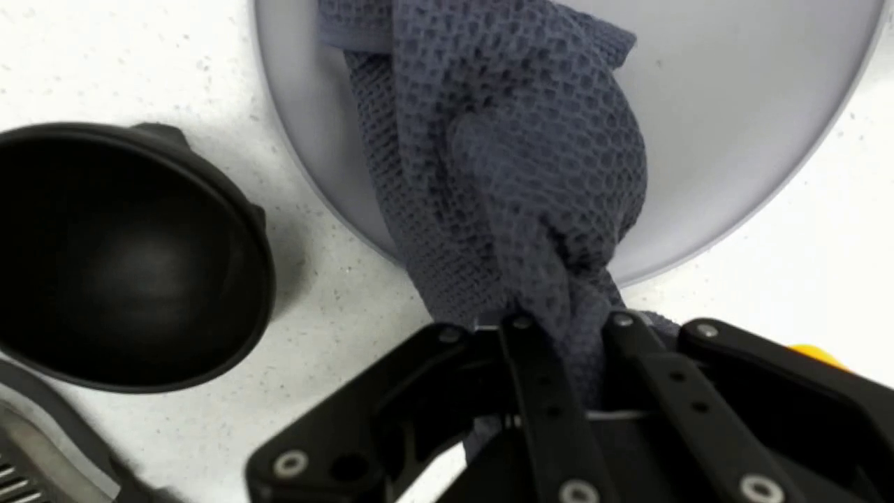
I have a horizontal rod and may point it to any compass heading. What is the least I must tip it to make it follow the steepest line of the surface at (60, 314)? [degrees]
73°
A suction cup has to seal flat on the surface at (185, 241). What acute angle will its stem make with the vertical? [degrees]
4°
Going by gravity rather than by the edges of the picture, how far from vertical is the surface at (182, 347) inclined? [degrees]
11°
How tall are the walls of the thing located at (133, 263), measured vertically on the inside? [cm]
5.1 centimetres
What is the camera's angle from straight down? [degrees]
31°
